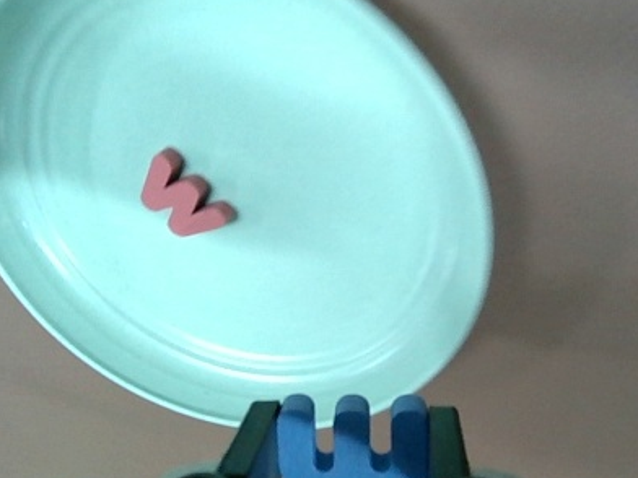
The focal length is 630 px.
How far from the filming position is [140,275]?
27.6cm

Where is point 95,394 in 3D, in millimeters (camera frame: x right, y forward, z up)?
(-114, 341, -80)

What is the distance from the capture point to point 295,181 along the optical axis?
0.776 ft

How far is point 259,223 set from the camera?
0.822ft

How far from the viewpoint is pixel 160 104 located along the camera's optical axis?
9.28 inches

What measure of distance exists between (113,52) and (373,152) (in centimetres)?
9.8

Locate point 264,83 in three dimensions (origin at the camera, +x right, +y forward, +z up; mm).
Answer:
(-18, 220, 54)

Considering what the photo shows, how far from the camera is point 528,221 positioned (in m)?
0.22

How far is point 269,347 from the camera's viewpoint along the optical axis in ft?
0.91

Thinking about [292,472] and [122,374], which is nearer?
[292,472]

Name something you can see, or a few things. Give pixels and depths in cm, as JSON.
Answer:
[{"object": "green plate", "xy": [78, 51], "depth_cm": 23.1}]

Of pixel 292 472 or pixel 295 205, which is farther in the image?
pixel 295 205

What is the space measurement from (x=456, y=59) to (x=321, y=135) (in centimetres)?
5.4

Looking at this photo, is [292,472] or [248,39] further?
[248,39]

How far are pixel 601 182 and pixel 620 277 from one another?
41 mm

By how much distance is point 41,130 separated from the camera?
0.25 m

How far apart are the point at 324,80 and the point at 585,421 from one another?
0.18 metres

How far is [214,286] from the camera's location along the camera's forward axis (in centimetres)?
27.1
